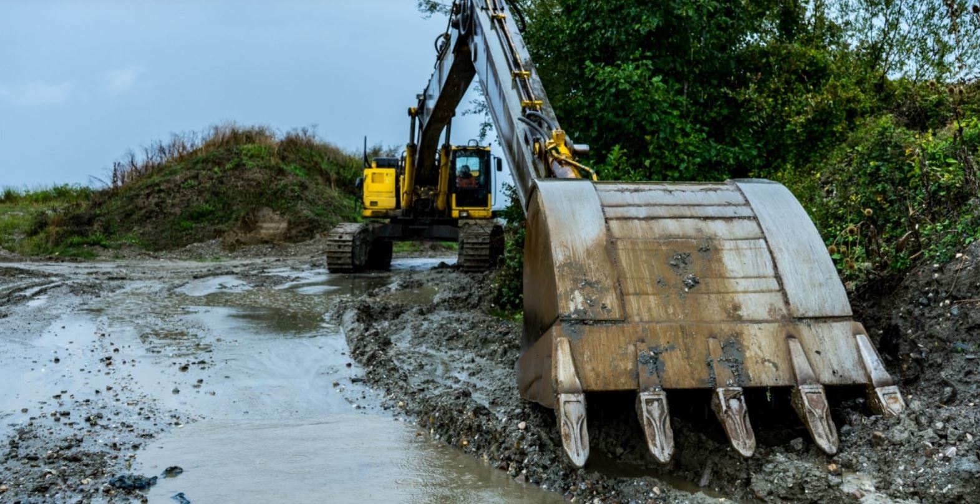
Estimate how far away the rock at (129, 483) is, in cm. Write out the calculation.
Edge pixels: (108, 481), (155, 483)
Physical size ≈ 20.1 cm
Size in the image = √((155 - 108)² + (483 - 481)²) = 47 px
Focal length ≈ 880 px
Distance = focal length · physical size / size in the image = 880 · 20.1 / 47 = 376.3 cm
